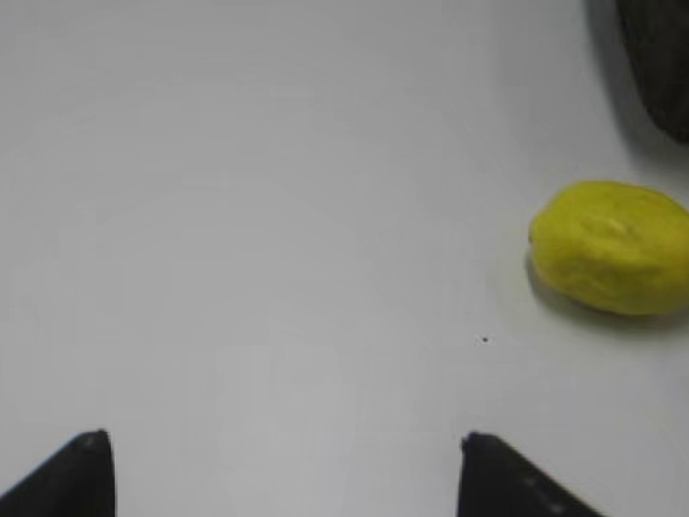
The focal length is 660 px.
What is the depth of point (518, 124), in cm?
41.2
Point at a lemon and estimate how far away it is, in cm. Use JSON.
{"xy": [618, 249], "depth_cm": 30.4}
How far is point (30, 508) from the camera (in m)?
0.090
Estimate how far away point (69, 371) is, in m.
0.352
